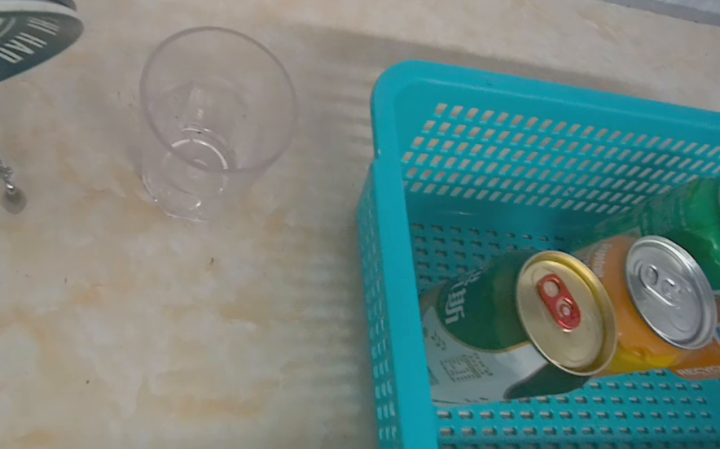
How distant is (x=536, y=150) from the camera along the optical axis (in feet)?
1.250

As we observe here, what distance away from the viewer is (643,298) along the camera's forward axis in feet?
1.004

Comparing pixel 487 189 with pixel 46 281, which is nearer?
pixel 46 281

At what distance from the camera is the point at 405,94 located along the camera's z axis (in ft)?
1.016

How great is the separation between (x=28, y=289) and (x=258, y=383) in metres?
0.139

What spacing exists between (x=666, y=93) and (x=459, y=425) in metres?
0.390

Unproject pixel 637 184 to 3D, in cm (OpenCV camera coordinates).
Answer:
(18.7, -3.0, 43.9)

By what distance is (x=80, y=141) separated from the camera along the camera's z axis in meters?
0.310

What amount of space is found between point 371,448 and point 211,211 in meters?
0.159

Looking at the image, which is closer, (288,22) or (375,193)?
(375,193)

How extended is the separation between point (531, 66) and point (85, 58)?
1.234 feet

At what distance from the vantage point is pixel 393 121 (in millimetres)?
291

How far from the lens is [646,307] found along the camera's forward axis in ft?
0.999

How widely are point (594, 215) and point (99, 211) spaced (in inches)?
14.19

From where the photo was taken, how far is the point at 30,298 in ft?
0.892

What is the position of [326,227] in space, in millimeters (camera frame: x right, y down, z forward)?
(-26, 1, 372)

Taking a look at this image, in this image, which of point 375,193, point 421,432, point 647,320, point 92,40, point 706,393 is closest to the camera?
point 421,432

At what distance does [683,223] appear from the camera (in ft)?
1.199

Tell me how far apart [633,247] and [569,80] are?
25.6 centimetres

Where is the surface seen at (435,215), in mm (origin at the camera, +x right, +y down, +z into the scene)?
(48, -8, 410)

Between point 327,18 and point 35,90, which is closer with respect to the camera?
point 35,90

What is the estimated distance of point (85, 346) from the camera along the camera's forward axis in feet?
0.915

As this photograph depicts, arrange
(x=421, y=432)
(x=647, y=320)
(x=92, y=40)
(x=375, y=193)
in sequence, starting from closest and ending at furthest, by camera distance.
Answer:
(x=421, y=432) < (x=375, y=193) < (x=647, y=320) < (x=92, y=40)
